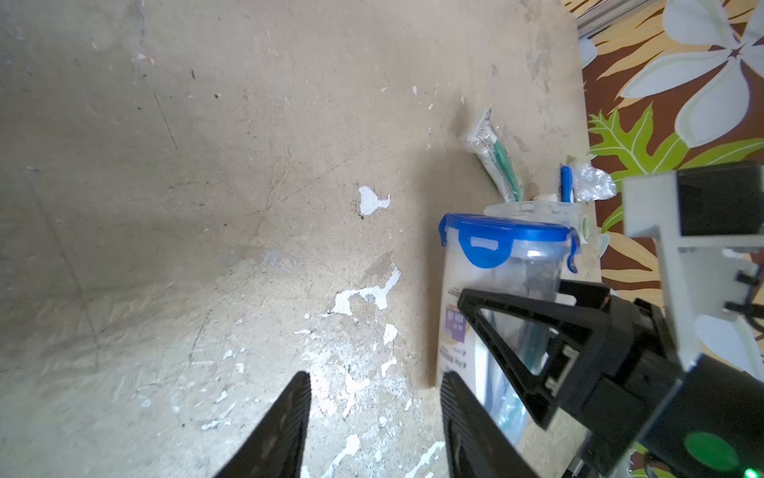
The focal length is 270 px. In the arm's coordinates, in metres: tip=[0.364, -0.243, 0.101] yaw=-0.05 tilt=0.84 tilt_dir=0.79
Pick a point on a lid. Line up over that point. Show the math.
Lid: pixel (499, 230)
Spot straight below the gripper: (294, 338)
Gap right in the image ≈ 0.105 m
Gap up in the image ≈ 0.063 m
Image right, in the arm's axes = (cos(yaw), sin(yaw)) = (cos(-0.05), sin(-0.05)) = (0.999, -0.050)
Image up, in the arm's axes = (-sin(yaw), cos(yaw)) = (0.050, 0.999)
Move = gap right × image right + gap up × image up = 0.105 × (0.999, -0.050) + 0.063 × (0.050, 0.999) = (0.108, 0.058) m
New position = tip + move = (0.364, -0.243) + (0.108, 0.058) = (0.472, -0.185) m
Distance to move = √(0.108² + 0.058²) = 0.123 m
Lined up before the move (within 0.02 m)? 0.123 ≥ 0.02, so no
